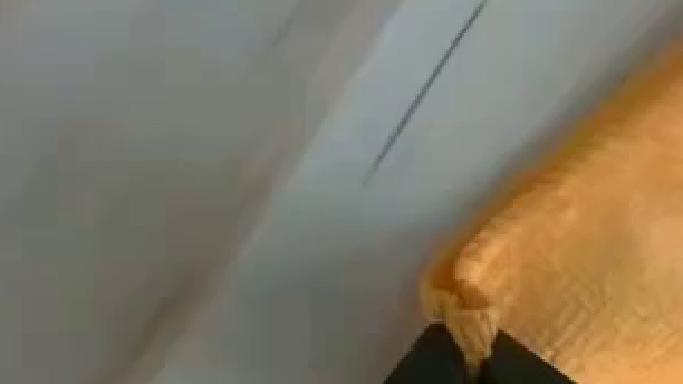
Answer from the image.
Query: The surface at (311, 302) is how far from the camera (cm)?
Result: About 11.0 centimeters.
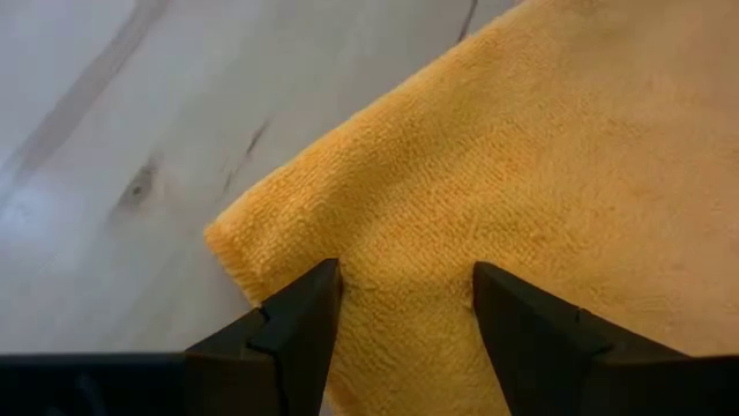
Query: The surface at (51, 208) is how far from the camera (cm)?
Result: About 11.5 centimeters.
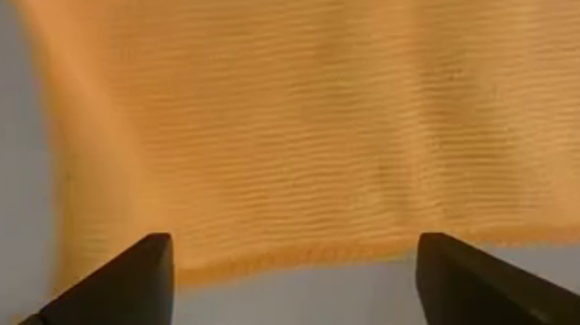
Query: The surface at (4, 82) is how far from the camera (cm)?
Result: About 14.6 centimeters.
